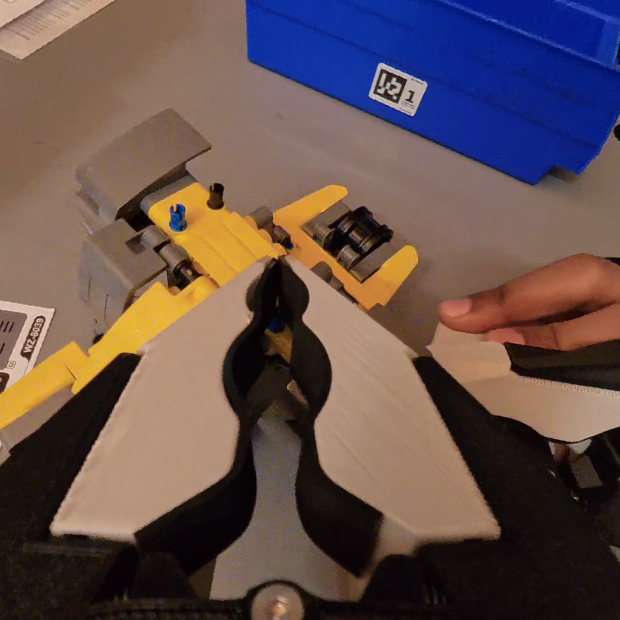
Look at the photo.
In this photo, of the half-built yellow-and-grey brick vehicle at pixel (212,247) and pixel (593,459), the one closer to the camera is the half-built yellow-and-grey brick vehicle at pixel (212,247).
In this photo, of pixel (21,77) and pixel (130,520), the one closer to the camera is pixel (130,520).
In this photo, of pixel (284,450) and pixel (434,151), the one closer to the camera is pixel (284,450).
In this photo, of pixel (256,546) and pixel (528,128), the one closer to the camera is pixel (256,546).
